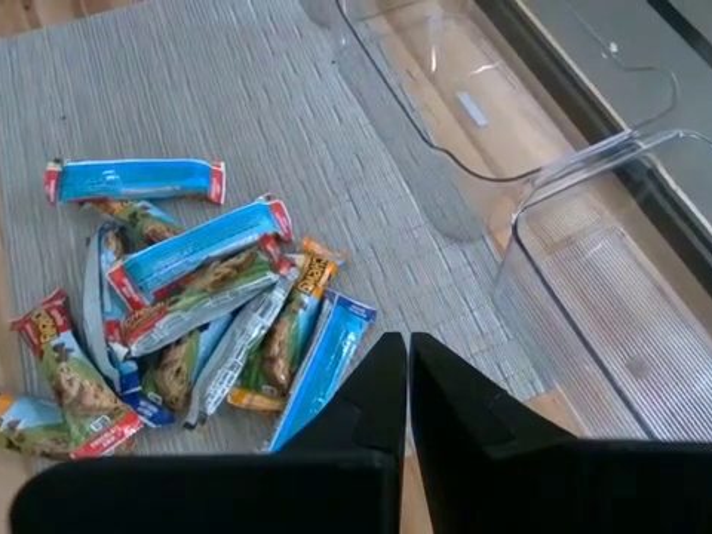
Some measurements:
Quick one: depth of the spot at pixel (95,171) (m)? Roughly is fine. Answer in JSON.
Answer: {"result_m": 0.36}
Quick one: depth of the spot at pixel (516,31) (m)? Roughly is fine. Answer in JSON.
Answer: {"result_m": 0.45}
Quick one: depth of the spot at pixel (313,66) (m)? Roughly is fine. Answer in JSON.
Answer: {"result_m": 0.45}
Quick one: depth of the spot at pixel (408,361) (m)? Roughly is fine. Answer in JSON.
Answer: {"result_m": 0.09}
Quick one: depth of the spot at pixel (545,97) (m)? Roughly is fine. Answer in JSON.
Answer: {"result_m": 0.44}
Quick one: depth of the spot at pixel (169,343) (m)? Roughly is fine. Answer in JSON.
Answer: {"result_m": 0.32}
